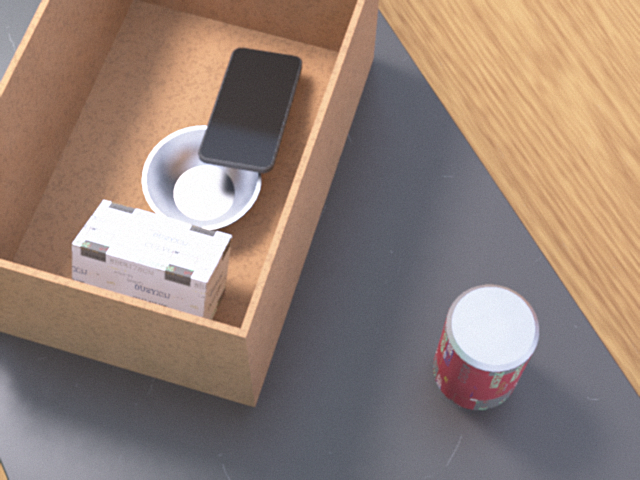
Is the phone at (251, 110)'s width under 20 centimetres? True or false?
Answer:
true
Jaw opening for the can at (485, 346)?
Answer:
~6.9 centimetres
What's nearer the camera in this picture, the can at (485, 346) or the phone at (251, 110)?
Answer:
the can
